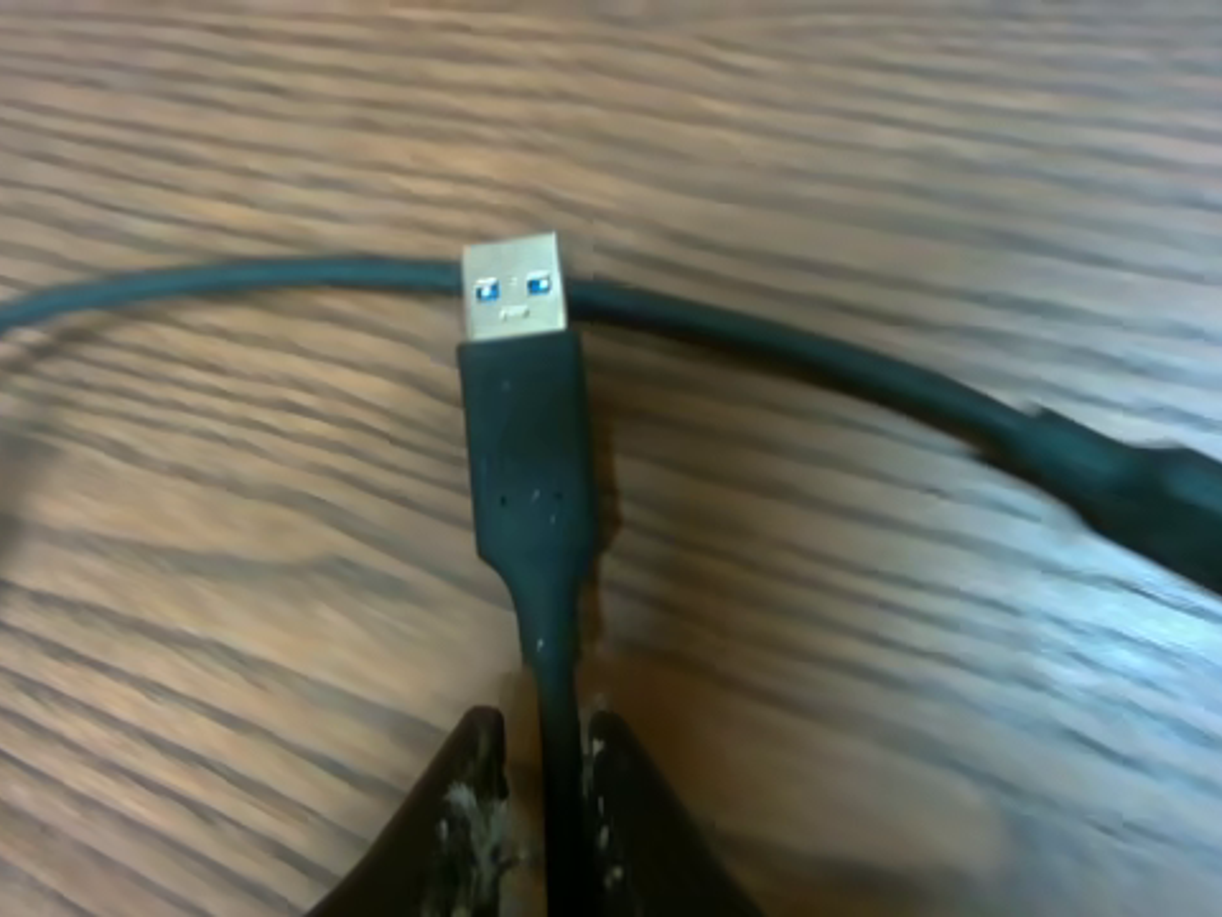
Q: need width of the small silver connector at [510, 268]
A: Best guess: 1.2 centimetres.
